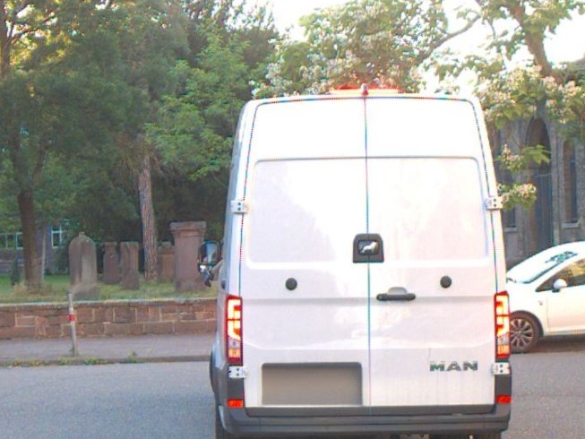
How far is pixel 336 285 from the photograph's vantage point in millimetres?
9444

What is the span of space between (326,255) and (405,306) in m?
0.60

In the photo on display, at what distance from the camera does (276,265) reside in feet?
31.1

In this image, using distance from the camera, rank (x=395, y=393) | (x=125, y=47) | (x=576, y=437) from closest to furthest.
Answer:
(x=395, y=393)
(x=576, y=437)
(x=125, y=47)

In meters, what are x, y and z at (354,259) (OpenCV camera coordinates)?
(0.40, 0.25, 9.44)

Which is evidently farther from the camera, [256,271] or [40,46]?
[40,46]

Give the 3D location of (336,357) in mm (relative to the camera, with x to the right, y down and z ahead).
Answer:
(287, 860, 9430)

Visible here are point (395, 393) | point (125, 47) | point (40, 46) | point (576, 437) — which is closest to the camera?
point (395, 393)

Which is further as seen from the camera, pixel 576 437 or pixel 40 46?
pixel 40 46

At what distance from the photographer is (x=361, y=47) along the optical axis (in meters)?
24.2

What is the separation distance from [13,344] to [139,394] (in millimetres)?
8934

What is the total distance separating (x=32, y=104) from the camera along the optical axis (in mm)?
40335

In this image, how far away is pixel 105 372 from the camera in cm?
1967

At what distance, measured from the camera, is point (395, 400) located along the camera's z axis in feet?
31.0

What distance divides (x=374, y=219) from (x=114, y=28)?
34442 mm

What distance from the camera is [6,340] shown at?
25608mm

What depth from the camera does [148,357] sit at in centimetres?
2243

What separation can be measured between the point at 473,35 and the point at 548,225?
22665 millimetres

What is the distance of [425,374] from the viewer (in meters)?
9.46

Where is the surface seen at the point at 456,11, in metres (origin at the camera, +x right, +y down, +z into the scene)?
(2.48, -3.01, 22.20)

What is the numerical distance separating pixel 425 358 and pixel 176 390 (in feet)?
25.4

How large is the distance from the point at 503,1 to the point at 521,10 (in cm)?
37

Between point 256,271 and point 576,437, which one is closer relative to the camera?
point 256,271
